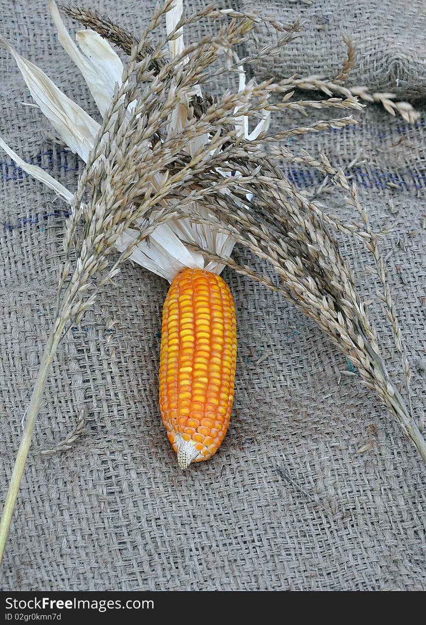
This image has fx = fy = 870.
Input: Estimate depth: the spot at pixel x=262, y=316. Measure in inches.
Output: Around 29.1 in.
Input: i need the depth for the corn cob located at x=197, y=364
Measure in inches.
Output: Maybe 25.9 in.
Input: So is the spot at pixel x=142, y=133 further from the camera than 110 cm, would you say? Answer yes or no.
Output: no
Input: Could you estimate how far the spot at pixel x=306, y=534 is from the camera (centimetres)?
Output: 65.8 cm.
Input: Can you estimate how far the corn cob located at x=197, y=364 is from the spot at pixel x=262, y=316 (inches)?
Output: Estimated: 4.1 in.
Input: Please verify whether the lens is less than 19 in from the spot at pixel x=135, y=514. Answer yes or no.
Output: no
